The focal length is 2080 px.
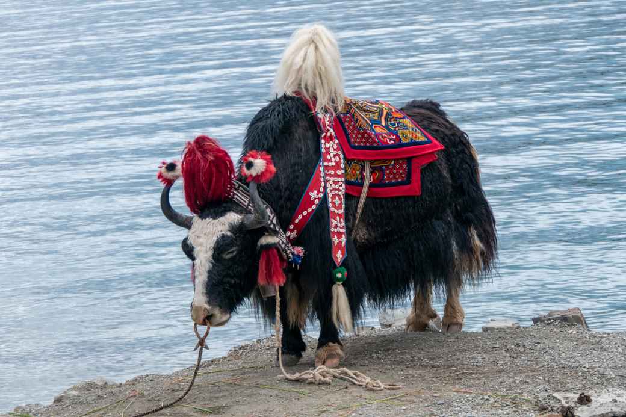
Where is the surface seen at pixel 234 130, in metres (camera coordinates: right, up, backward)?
(-0.93, 0.92, -24.59)

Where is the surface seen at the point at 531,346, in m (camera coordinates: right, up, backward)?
(1.05, -0.67, -10.04)

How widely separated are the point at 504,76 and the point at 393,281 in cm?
2029

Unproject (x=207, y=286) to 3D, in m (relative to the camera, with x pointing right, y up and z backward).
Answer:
(-0.43, -0.32, -8.52)

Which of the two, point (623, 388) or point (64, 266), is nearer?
point (623, 388)

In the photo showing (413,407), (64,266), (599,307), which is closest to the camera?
(413,407)

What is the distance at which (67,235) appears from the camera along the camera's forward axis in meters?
18.8

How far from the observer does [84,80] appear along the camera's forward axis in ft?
118

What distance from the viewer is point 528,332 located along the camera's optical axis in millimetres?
10797

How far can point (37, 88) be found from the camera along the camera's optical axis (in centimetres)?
3534

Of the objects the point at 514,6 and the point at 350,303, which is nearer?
the point at 350,303

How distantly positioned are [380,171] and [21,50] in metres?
35.1

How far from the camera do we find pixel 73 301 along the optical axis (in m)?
15.5

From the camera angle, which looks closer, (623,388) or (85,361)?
(623,388)

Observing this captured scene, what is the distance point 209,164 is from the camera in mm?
8578

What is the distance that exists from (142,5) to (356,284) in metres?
53.0

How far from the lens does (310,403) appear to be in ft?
28.0

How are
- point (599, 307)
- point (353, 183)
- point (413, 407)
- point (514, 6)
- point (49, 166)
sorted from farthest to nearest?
point (514, 6) → point (49, 166) → point (599, 307) → point (353, 183) → point (413, 407)

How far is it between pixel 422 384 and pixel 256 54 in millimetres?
28372

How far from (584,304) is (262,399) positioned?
486 centimetres

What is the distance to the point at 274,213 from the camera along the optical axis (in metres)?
9.11

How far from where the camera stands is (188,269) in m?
16.3

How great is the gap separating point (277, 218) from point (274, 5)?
44.6m
